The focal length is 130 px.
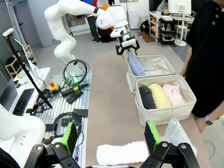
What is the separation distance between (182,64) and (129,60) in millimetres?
2104

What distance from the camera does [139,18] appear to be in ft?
13.154

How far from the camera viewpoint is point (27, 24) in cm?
344.1

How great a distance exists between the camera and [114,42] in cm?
343.1

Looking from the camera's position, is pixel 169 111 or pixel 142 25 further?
pixel 142 25

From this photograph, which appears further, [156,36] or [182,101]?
[156,36]

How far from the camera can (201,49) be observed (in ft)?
1.640

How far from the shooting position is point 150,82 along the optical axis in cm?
70.0

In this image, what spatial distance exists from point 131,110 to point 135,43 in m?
0.379

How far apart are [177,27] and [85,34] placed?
3.124 meters

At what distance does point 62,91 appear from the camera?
3.448 ft

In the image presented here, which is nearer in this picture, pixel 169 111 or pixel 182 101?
pixel 169 111

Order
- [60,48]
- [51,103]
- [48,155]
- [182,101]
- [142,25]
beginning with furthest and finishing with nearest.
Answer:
[142,25] → [51,103] → [60,48] → [182,101] → [48,155]

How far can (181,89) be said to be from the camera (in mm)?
658

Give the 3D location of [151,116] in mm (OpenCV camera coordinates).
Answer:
(182, 137, 555)

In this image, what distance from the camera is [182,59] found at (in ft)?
8.284

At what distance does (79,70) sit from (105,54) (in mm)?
293

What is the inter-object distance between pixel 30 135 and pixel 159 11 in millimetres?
3941

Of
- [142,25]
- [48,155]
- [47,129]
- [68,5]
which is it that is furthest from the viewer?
[142,25]

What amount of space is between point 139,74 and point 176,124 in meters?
0.456

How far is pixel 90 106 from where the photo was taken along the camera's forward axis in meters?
0.759

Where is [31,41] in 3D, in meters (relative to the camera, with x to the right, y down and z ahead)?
(-3.078, -1.752, 3.934)

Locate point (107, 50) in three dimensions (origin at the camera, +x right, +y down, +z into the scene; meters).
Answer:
(-0.116, -0.919, 3.113)
